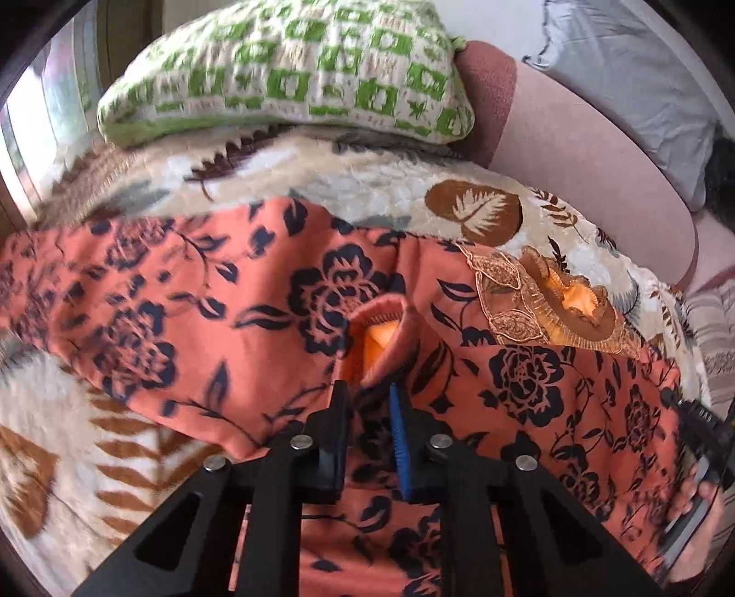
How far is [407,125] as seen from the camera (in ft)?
0.870

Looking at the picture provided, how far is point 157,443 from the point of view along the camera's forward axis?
0.370 ft

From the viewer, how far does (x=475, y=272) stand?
207mm

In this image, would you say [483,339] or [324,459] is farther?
[483,339]

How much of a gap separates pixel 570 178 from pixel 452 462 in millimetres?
509

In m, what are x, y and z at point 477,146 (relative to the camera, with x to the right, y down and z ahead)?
(0.176, -0.269, 0.367)

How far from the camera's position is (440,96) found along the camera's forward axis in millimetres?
231

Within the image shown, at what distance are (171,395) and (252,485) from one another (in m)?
0.097

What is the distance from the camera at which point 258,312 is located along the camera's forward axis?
0.152 m

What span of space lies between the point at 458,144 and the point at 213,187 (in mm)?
365

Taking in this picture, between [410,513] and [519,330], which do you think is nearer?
[410,513]

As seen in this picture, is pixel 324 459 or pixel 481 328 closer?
pixel 324 459

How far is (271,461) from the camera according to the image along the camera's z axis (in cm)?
6.7

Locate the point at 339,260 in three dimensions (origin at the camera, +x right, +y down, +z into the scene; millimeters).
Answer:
(-18, -36, 182)

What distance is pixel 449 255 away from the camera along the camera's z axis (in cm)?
21.1

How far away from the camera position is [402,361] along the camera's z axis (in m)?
0.130

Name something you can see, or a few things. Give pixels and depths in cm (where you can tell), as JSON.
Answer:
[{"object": "green-and-white pillow", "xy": [294, 69]}, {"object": "sleeve cuff", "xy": [381, 331], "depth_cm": 14.7}, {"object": "leaf-patterned blanket", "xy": [349, 179], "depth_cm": 25.2}, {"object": "grey pillow", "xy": [643, 78]}, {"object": "pink bolster", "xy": [593, 156]}]

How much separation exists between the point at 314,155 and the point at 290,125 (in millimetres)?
74
